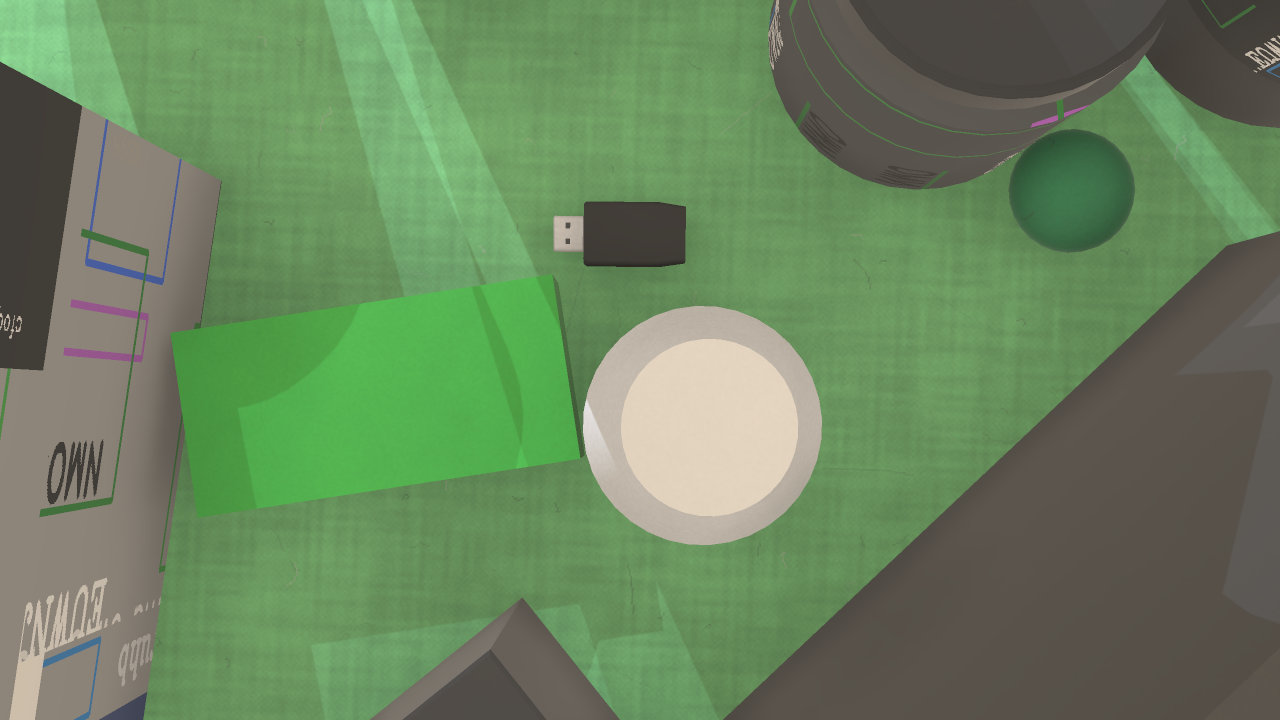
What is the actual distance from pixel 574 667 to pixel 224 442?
0.09 meters

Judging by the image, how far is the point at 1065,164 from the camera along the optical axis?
386 millimetres

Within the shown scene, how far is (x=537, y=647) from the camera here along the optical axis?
1.227ft

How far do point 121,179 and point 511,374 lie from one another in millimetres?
92

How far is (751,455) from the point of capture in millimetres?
299

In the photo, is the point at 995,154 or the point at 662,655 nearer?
the point at 995,154

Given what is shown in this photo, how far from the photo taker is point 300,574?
1.344 ft

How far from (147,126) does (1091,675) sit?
269 millimetres

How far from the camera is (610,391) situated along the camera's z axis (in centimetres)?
32.3

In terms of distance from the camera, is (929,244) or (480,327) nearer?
(480,327)

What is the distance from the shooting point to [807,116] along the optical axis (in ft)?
1.27

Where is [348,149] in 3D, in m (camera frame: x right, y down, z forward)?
(-0.068, -0.049, 0.412)

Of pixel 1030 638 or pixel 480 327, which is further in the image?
pixel 480 327

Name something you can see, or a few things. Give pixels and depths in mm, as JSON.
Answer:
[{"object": "plug", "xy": [624, 234], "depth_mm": 404}, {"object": "block", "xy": [377, 395], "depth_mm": 382}]

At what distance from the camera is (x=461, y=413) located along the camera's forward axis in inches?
15.03

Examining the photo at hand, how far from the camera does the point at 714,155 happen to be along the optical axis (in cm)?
41.2

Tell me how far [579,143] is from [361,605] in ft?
0.39

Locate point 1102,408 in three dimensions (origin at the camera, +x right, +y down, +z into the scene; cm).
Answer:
(9.6, 1.0, 36.7)
